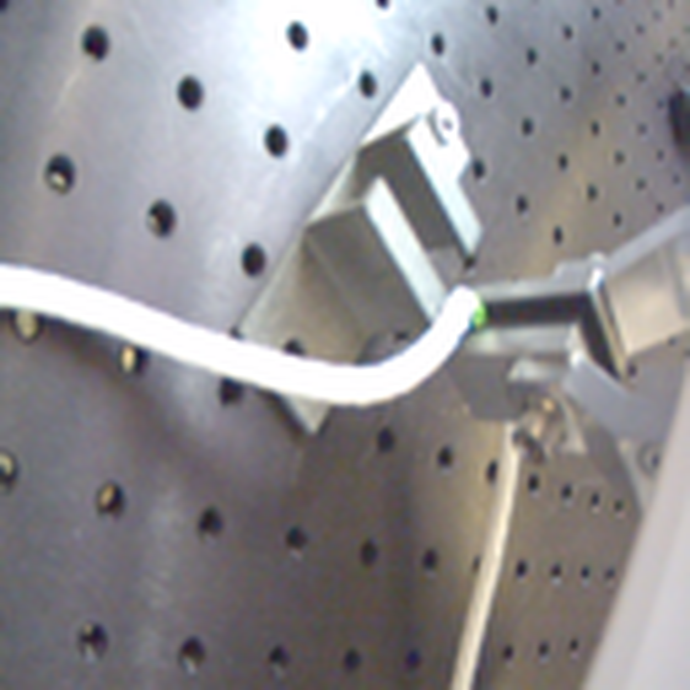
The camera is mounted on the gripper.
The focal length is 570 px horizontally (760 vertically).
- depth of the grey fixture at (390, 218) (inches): 4.7
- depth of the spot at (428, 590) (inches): 6.5
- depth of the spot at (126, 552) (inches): 4.5
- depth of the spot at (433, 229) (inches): 5.5
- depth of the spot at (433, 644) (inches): 6.6
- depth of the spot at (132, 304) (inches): 4.2
